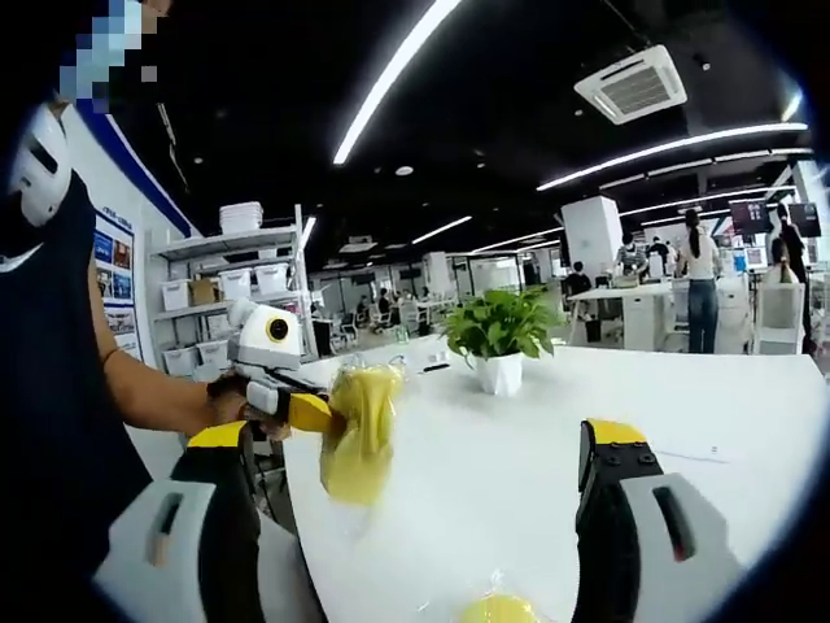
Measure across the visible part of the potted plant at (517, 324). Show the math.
Physical size ≈ 27.1 cm
Opposite edges: (474, 360), (543, 304)
Size in the image = √((543 − 474)² + (360 − 304)²) = 89 px
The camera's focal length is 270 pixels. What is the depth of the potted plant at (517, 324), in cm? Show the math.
Distance = focal length × physical size ÷ size in the image = 270 × 27.1 ÷ 89 = 82.2 cm
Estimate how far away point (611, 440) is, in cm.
7.1
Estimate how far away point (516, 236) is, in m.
5.536
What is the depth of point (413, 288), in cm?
605.6
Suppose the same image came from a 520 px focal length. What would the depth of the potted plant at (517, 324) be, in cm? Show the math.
Distance = focal length × physical size ÷ size in the image = 520 × 27.1 ÷ 89 = 158.3 cm
